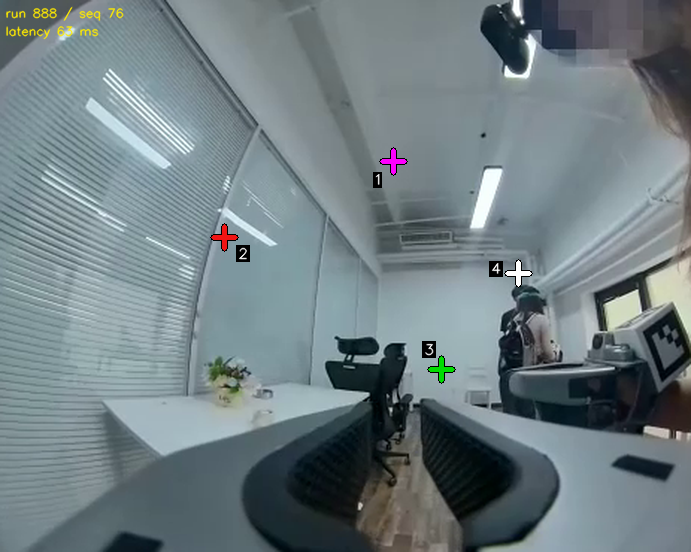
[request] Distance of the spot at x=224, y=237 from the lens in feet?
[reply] 3.8
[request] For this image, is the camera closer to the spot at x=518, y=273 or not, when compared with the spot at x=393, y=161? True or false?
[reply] False
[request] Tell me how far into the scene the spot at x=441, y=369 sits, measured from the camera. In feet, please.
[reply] 11.0
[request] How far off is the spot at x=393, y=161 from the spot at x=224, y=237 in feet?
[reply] 7.9
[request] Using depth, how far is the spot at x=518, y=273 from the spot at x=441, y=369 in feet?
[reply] 7.6
